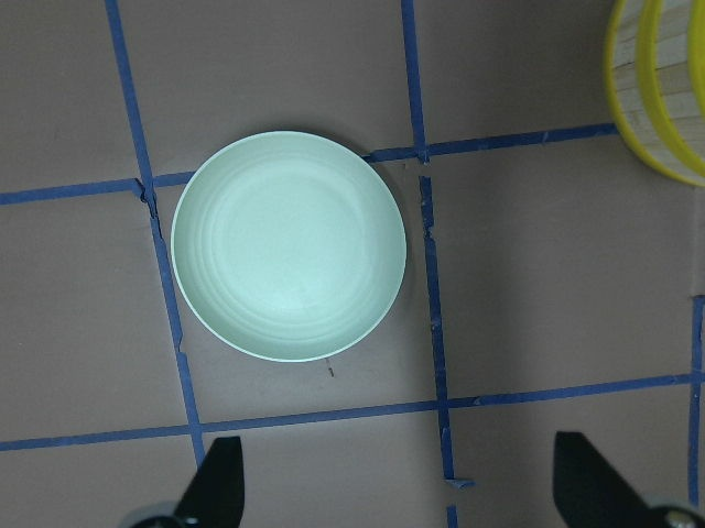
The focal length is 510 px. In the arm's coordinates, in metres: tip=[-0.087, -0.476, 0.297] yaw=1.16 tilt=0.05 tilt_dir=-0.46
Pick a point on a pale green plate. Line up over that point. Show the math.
Pale green plate: pixel (290, 242)
Going straight down, the gripper lands at: (372, 275)
Offset right in the image ≈ -0.072 m
Offset up in the image ≈ 0.031 m
Image right, in the arm's axes = (cos(yaw), sin(yaw)) = (cos(1.16), sin(1.16)) = (0.399, 0.917)
Image up, in the arm's axes = (-sin(yaw), cos(yaw)) = (-0.917, 0.399)
Move = offset right · image right + offset up · image up = -0.072 · (0.399, 0.917) + 0.031 · (-0.917, 0.399) = (-0.057, -0.054) m
Goal = tip + move = (-0.087, -0.476) + (-0.057, -0.054) = (-0.144, -0.530) m
Distance to move = √((-0.057)² + (-0.054)²) = 0.079 m
Lined up before moving (within 0.02 m)? 0.079 ≥ 0.02, so no
